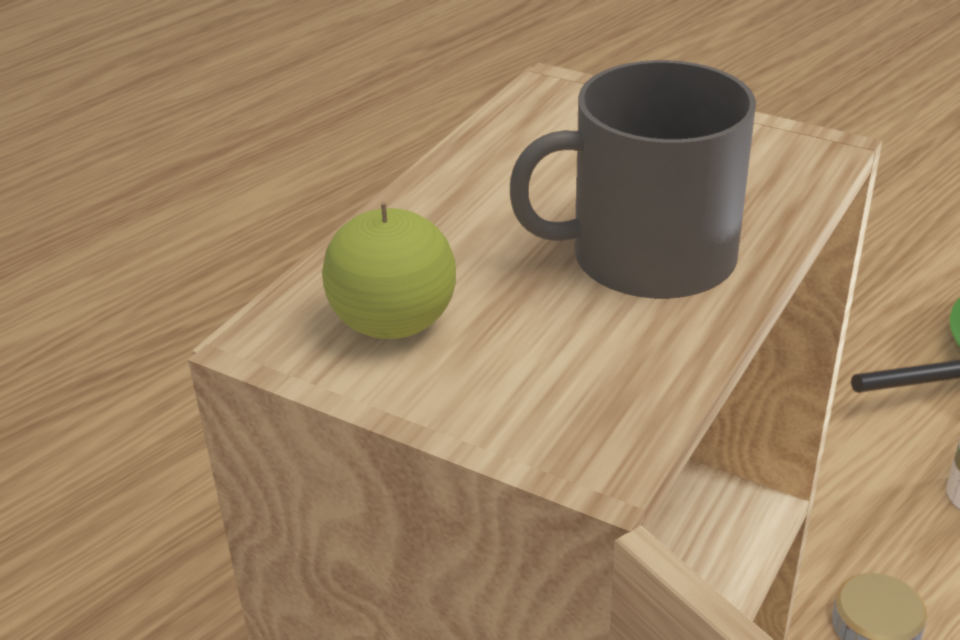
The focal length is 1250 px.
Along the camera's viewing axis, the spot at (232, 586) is 1.29 m out.
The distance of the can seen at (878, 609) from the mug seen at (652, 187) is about 0.75 m.
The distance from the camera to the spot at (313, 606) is 0.68 m.
